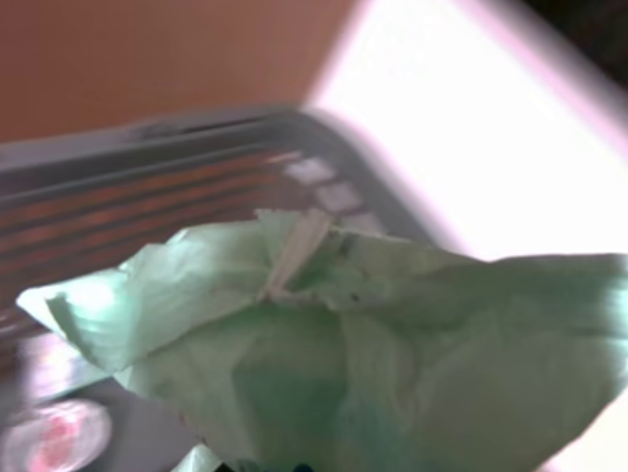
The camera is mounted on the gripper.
Estimate how far from the lens the spot at pixel (37,266) is.
Around 32.3 cm.

Report the depth value at the spot at pixel (341,97).
I'd say 62.3 cm.

If I'm looking through this camera, how far away is the spot at pixel (136,96)?
The depth is 45.8 cm.

How far from the camera would you say the spot at pixel (176,171) is?
About 34.3 cm from the camera.

Which object has the greater depth, the spot at pixel (384,123) or the spot at pixel (271,199)?
The spot at pixel (384,123) lies farther out.

Need depth of the spot at pixel (267,138) from the camera.
I'd estimate 37.7 cm.

If I drew a straight line from the spot at pixel (384,123) to the spot at pixel (271,199), how long would it be?
My estimate is 24.2 cm.

